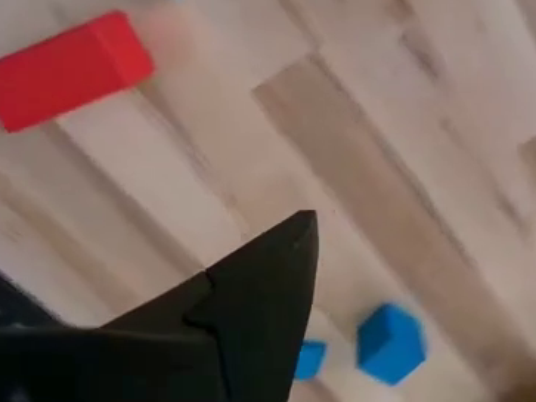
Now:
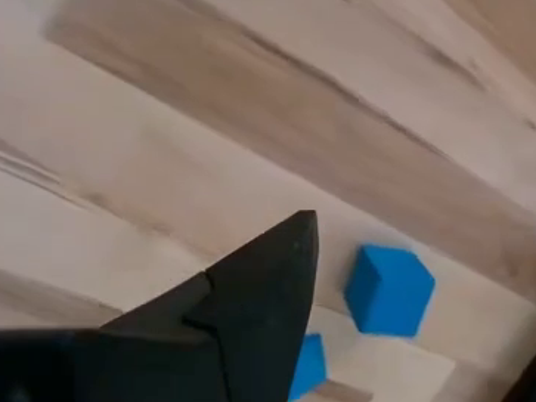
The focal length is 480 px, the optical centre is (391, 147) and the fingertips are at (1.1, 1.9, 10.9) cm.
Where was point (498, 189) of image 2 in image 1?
[503, 306]
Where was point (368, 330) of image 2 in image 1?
[364, 367]
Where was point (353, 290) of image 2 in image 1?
[366, 333]
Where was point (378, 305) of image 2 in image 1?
[380, 356]
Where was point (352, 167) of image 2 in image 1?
[406, 250]
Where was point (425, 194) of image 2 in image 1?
[450, 289]
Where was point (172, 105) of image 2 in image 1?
[311, 165]
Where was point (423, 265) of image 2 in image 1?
[425, 336]
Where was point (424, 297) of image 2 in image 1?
[415, 362]
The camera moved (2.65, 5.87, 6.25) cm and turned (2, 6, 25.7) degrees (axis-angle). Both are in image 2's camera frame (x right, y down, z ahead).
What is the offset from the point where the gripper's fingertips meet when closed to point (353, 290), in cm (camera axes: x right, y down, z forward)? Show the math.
Same point in image 1: (366, 333)
Lens distortion: small
With the camera's turn undone = (366, 333) rotated by (-2, -6, -25.7) degrees = (405, 356)
Disparity in y = 356 − 290 = 66 px
Pixels from centre = 356 − 147 = 209 px
Depth = (focal length × move down − pixels from centre × move ahead) ÷ disparity = (480 × 5.87 − 209 × 6.25) ÷ 66 = (2817.6 − 1306.25) ÷ 66 = 1511.35 ÷ 66 = 22.9 cm
Right of the camera = (x − centre x) × depth ÷ focal length = (353 − 391) × 22.9 ÷ 480 = -1.8 cm
Down from the camera = (y − centre y) × depth ÷ focal length = (290 − 147) × 22.9 ÷ 480 = 6.8 cm
From the fingertips = (right, down, depth) − fingertips = (-1.8, 6.8, 22.9) − (1.1, 1.9, 10.9) = (-2.9, 4.9, 12.0) cm
Would closing now pinch that exact spot? no
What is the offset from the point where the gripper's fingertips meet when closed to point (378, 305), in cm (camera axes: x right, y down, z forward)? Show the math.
Same point in image 1: (380, 356)
Lens distortion: small
With the camera's turn undone = (380, 356) rotated by (-2, -6, -25.7) degrees = (428, 370)
Disparity in y = 370 − 305 = 65 px
Pixels from centre = 370 − 147 = 223 px
Depth = (focal length × move down − pixels from centre × move ahead) ÷ disparity = (480 × 5.87 − 223 × 6.25) ÷ 65 = (2817.6 − 1393.75) ÷ 65 = 1423.85 ÷ 65 = 21.9 cm
Right of the camera = (x − centre x) × depth ÷ focal length = (378 − 391) × 21.9 ÷ 480 = -0.6 cm
Down from the camera = (y − centre y) × depth ÷ focal length = (305 − 147) × 21.9 ÷ 480 = 7.2 cm
From the fingertips = (right, down, depth) − fingertips = (-0.6, 7.2, 21.9) − (1.1, 1.9, 10.9) = (-1.7, 5.3, 11.0) cm
Would closing now pinch that exact spot? no
